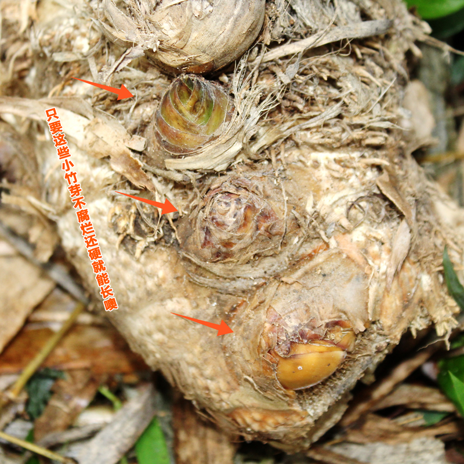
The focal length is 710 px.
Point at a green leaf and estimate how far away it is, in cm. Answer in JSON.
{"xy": [40, 390], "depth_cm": 29.8}
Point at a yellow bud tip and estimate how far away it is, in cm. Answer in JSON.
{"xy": [308, 365], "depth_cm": 21.1}
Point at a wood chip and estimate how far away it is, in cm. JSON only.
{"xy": [330, 37], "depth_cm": 22.4}
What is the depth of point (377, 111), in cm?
23.1
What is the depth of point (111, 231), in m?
0.234
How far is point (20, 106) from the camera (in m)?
0.242
